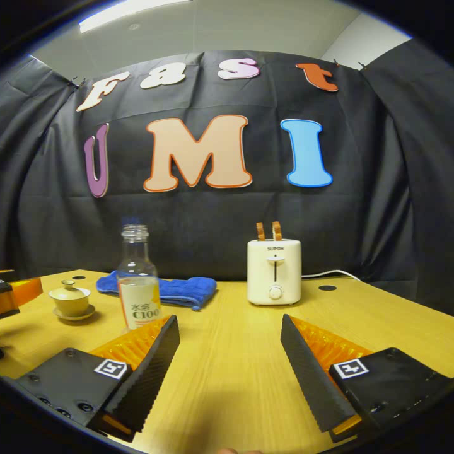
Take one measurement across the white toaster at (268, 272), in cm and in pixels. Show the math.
Real size ≈ 12.2 cm
Edges: (247, 272), (301, 272)
Size in pixels = 301 - 247 = 54 px
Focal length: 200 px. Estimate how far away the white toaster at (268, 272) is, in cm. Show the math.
Distance from the camera = focal length × real size / size in pixels = 200 × 12.2 / 54 = 45.2 cm
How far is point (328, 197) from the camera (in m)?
0.630
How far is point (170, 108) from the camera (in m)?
0.639
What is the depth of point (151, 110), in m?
0.642
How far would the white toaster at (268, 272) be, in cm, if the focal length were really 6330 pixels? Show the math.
Distance from the camera = focal length × real size / size in pixels = 6330 × 12.2 / 54 = 1430.1 cm
